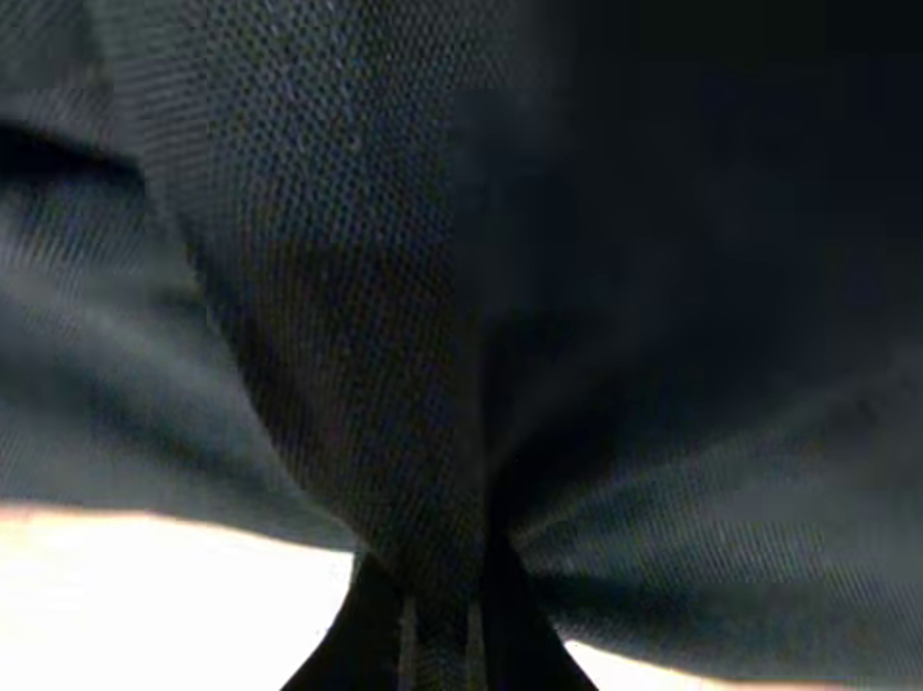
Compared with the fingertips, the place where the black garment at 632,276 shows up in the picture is higher.
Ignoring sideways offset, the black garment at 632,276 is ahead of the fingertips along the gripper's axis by 1.3 cm.
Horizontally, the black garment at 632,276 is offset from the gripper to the right.
